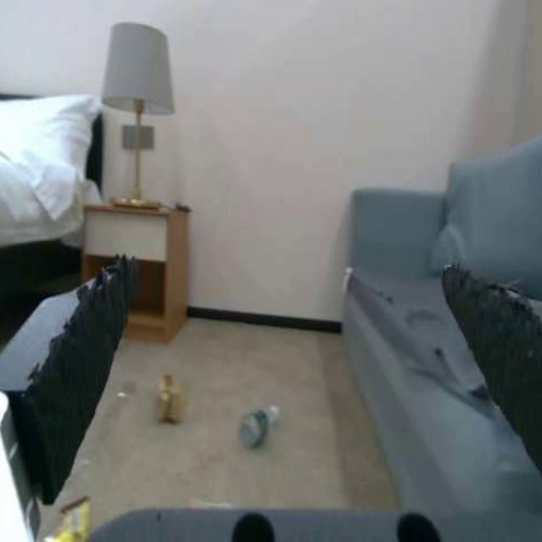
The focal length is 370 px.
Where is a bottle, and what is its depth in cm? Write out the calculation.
Position in the image: (256, 424)
Edges: (245, 416), (268, 431)
Size in the image = sqrt((268 - 245)^2 + (431 - 416)^2) = 27 px
True size: about 7.8 cm
Distance = focal length * true size / size in the image = 370 * 7.8 / 27 = 106.9 cm
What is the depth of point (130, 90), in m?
1.554
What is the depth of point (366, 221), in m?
1.759
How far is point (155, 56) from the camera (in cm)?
159.3
